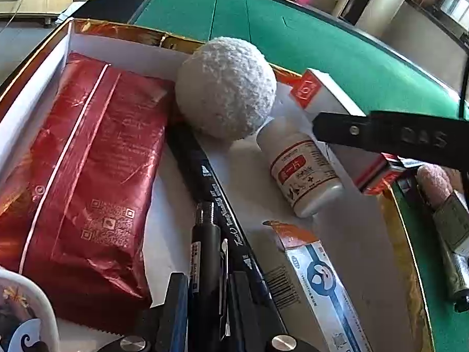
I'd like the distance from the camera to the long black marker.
Around 6.6 inches
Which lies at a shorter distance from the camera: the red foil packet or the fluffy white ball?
The red foil packet
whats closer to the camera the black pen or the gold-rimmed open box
The black pen
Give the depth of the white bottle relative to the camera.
Around 6.6 inches
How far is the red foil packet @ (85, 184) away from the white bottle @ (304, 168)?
Around 4.5 inches
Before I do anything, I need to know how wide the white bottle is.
Around 1.3 inches
